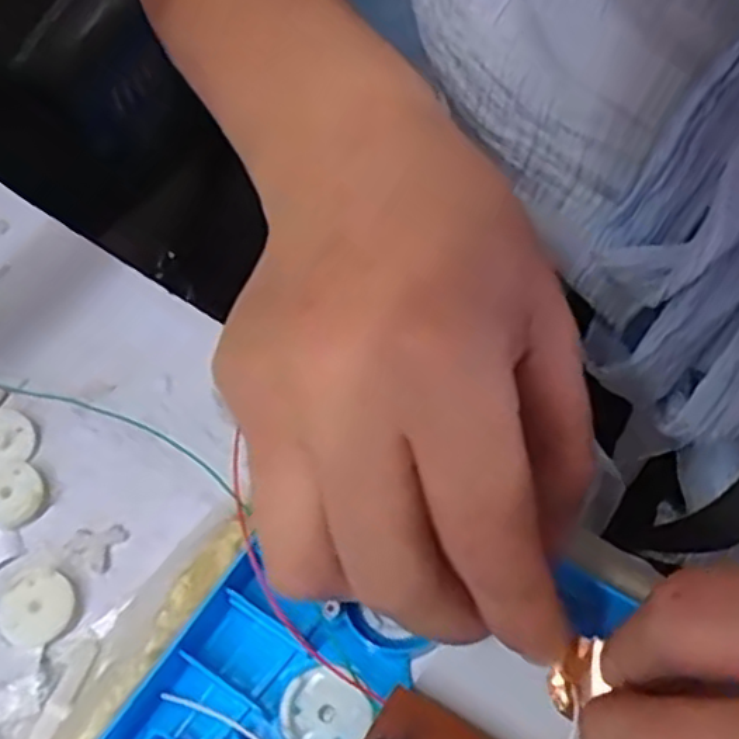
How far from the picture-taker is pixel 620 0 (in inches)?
7.99

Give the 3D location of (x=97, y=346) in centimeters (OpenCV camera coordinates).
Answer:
(-10.5, -0.9, 32.9)

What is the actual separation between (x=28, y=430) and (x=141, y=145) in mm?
722

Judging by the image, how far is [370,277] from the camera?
0.18 meters

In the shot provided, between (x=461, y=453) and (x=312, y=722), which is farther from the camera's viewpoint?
(x=312, y=722)

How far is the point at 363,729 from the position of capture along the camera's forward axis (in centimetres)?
22.1

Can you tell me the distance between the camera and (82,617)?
27.0 cm

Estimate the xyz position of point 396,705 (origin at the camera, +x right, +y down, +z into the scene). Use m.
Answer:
(0.007, 0.084, 0.213)

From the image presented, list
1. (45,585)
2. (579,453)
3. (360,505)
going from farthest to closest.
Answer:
(45,585)
(579,453)
(360,505)

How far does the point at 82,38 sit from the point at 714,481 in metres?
0.85

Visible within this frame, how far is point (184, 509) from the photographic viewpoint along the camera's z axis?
291 millimetres

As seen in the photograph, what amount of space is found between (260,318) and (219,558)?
74 millimetres

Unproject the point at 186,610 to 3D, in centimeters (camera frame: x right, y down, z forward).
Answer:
(-4.9, 6.4, 22.9)

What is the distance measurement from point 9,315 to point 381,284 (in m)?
0.21

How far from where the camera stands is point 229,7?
11.31 inches

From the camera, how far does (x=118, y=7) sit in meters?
0.92

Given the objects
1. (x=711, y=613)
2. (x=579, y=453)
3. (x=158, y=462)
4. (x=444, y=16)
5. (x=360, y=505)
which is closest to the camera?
(x=711, y=613)

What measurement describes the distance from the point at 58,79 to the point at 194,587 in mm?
822

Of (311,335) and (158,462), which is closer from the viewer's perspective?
(311,335)

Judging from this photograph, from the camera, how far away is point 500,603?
179mm

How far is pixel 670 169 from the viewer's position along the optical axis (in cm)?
21.1

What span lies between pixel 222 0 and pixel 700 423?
20.8 cm

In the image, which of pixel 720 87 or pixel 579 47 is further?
pixel 579 47
